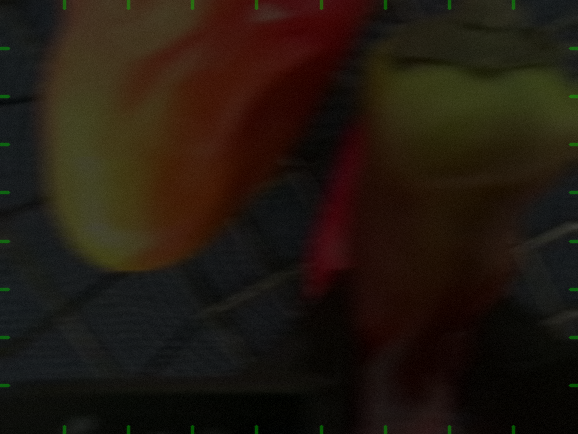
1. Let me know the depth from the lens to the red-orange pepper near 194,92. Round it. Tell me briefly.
9cm.
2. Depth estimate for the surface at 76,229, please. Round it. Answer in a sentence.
It's about 10cm away.
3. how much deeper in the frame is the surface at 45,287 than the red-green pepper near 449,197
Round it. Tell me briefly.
11cm behind.
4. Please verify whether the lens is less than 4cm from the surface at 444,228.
no
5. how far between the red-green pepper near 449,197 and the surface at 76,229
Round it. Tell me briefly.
Close to 8cm.
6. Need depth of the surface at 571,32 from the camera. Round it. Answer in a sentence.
It's 11cm away.
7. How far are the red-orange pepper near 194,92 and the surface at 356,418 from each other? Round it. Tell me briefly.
About 7cm apart.
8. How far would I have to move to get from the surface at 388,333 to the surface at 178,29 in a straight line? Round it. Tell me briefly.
~6cm
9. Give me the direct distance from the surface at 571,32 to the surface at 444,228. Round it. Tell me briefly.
9cm
